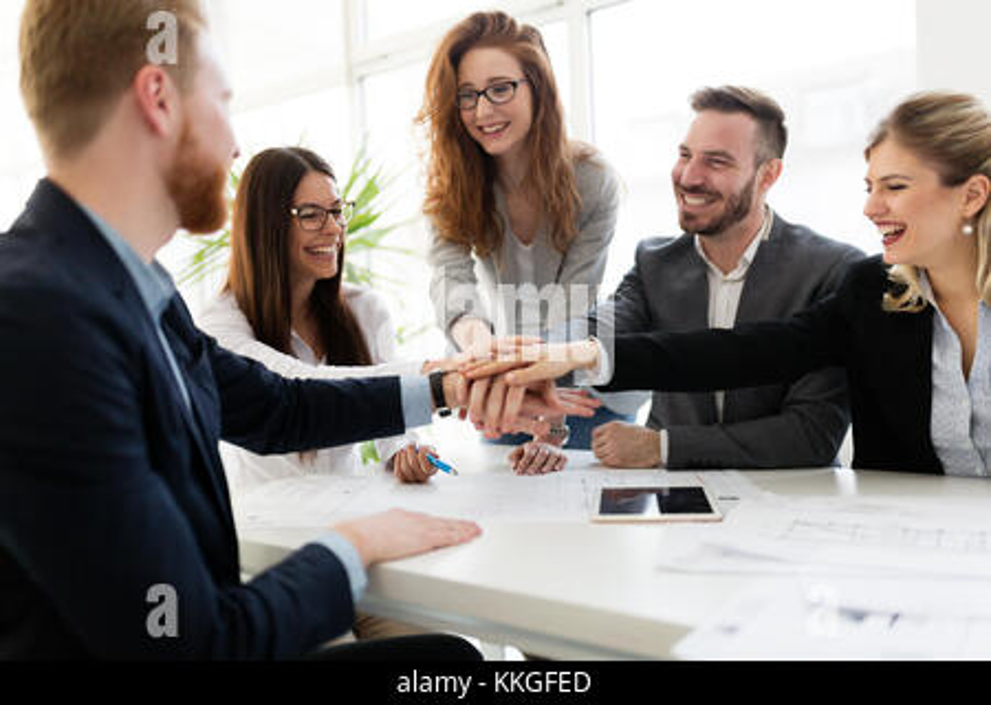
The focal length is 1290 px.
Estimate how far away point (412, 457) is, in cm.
203.9
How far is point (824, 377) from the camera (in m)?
2.177
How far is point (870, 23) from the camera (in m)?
3.070
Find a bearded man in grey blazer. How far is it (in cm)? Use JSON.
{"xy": [730, 294], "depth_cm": 240.3}
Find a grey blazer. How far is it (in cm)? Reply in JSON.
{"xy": [763, 298], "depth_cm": 231.0}
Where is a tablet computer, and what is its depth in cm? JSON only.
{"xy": [655, 505], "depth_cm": 180.4}
